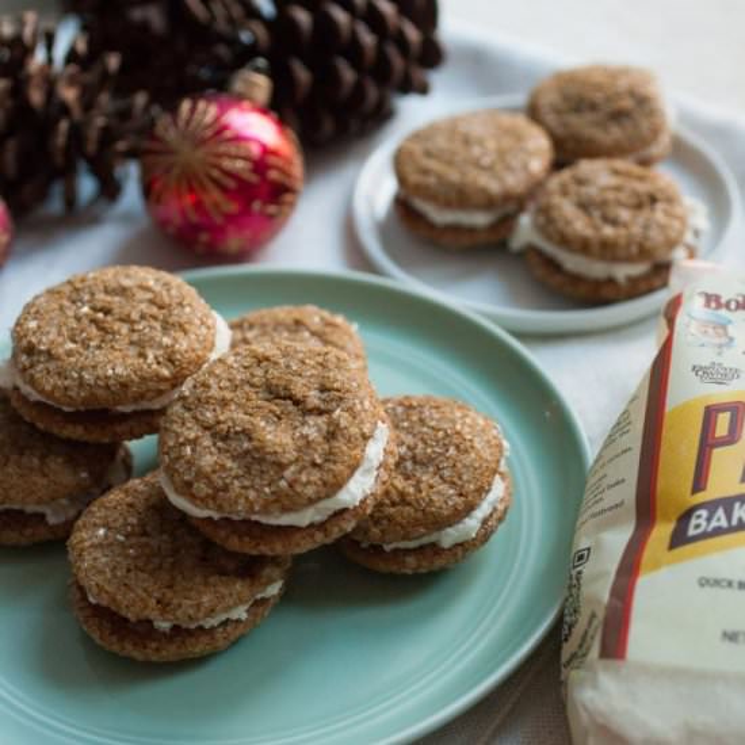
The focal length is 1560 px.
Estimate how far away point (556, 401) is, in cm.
50.8
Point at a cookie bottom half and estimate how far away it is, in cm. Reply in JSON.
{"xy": [160, 641], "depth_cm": 43.9}
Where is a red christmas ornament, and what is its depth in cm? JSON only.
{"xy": [222, 171], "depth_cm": 56.6}
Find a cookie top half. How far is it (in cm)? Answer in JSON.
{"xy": [160, 561], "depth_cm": 44.1}
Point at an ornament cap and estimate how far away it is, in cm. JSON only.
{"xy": [252, 84], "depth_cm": 60.2}
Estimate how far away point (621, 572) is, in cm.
41.8
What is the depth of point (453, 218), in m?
0.593
